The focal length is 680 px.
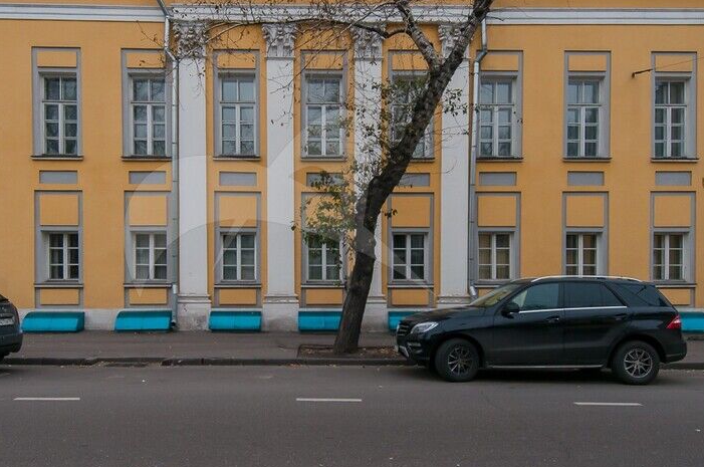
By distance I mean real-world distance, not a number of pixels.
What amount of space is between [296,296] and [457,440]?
9.22 meters

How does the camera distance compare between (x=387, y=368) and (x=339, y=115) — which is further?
(x=339, y=115)

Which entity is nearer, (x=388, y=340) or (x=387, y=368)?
(x=387, y=368)

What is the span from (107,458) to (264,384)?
4.27m

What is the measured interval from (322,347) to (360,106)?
5.08m

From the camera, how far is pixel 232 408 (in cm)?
831

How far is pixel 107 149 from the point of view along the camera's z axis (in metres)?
15.5

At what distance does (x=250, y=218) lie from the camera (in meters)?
15.9

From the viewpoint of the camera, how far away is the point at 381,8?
14.3 metres

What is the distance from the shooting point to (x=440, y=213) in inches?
641

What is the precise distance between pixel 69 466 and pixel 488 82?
1358cm

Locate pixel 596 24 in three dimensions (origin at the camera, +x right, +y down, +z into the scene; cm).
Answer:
(571, -494, 1655)

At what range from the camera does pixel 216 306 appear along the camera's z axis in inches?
624

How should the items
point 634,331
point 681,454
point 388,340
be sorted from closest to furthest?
point 681,454, point 634,331, point 388,340

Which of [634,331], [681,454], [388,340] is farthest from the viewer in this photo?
[388,340]

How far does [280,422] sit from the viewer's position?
765 cm

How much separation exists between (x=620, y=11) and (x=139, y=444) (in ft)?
48.8

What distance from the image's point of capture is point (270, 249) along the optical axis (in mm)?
15929

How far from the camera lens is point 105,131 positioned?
50.9 ft

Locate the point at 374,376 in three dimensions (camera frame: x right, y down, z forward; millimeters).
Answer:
(335, 2311, 11261)

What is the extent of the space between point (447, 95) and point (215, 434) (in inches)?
356

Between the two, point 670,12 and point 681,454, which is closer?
point 681,454

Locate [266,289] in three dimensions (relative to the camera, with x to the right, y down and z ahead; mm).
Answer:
(-2023, 1319, 15933)
